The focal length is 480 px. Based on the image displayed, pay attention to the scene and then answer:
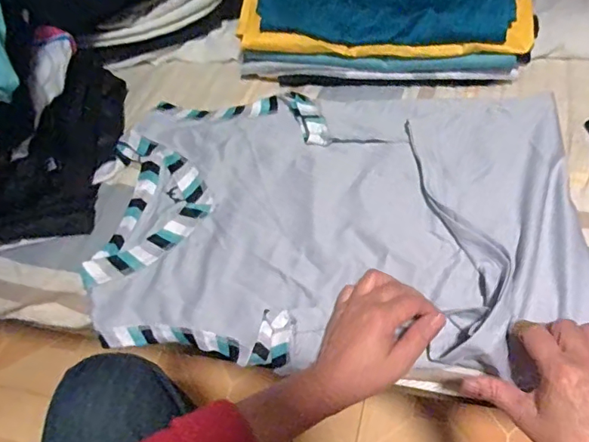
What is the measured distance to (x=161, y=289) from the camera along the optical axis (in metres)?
0.53

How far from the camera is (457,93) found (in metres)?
0.60

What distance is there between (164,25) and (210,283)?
15.11 inches

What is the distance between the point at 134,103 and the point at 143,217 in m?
0.21

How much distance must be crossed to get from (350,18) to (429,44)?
104mm

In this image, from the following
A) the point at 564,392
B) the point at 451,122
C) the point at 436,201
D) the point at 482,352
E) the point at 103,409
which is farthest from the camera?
the point at 451,122

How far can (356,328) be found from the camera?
1.299ft

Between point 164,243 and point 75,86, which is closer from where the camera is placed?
point 164,243

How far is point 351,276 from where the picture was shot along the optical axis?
1.575 ft

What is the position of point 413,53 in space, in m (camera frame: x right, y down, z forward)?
(0.145, -0.201, 0.577)

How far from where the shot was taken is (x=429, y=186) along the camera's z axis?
508 mm

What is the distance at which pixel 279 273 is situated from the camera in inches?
19.76

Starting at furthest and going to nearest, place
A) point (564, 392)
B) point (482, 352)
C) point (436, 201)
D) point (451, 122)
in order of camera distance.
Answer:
point (451, 122) → point (436, 201) → point (482, 352) → point (564, 392)

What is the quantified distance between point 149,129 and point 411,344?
0.42 metres

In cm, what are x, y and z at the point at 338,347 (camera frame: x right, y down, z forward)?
(3.8, 10.6, 39.5)

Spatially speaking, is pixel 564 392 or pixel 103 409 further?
pixel 103 409

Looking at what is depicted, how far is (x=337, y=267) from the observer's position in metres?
0.49

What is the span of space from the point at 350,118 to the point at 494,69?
187 mm

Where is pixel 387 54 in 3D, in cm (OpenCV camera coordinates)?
(11.4, -20.1, 58.4)

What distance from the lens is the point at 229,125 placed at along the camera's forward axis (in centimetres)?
62.0

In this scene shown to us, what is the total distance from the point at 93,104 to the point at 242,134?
0.19 metres

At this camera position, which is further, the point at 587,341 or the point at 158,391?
the point at 158,391

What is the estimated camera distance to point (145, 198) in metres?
0.58
